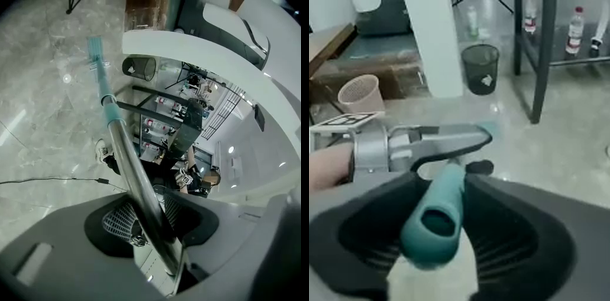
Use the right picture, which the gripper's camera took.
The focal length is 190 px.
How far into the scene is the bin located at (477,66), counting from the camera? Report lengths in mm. Estimated at 1040 mm.
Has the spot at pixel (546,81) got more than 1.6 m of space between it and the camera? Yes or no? No
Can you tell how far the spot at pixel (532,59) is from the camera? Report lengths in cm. Close to 82.6 cm.
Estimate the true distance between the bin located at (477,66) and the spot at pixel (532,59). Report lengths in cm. Roughly 33.5 cm.
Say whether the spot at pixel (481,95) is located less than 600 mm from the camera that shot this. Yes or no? No
